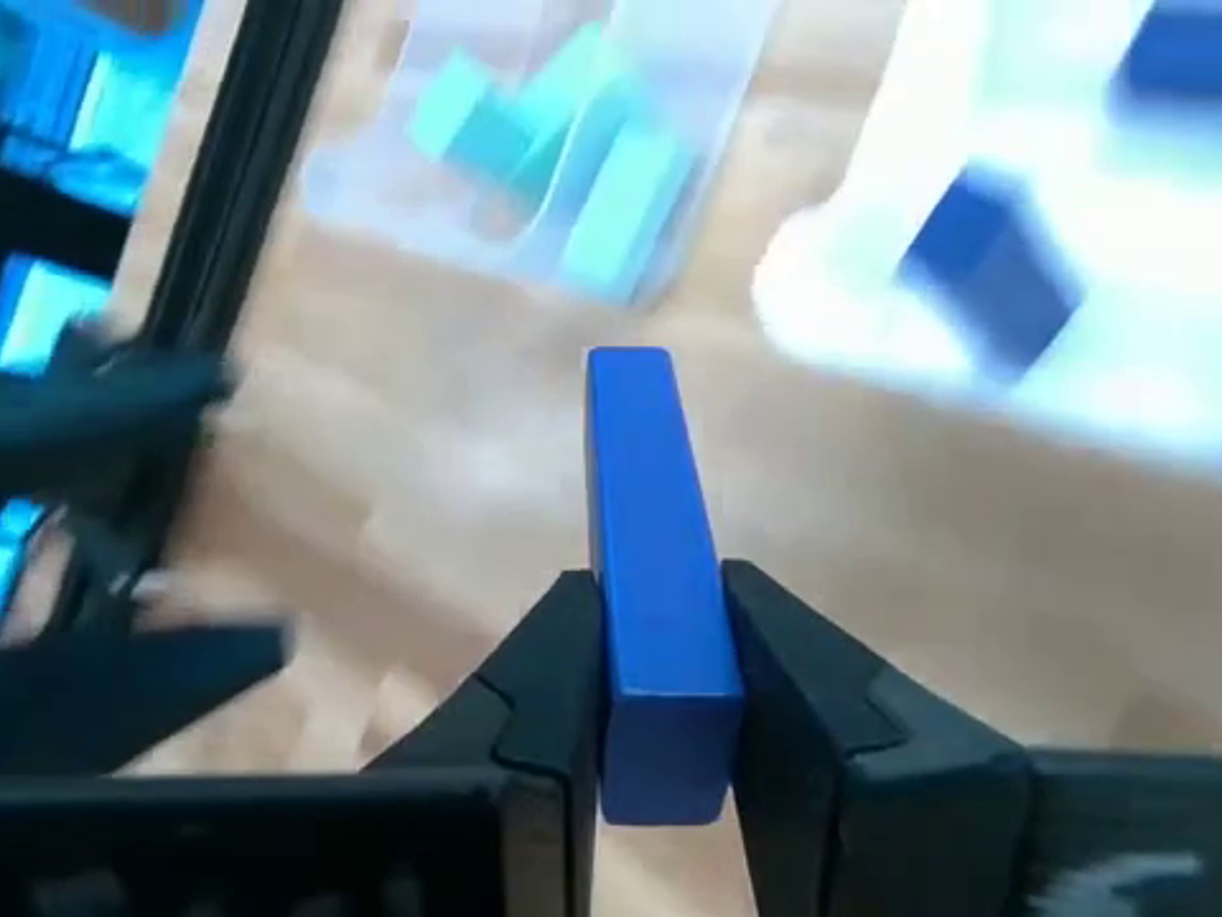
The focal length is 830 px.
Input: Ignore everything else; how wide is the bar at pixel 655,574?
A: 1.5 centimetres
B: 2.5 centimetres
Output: A
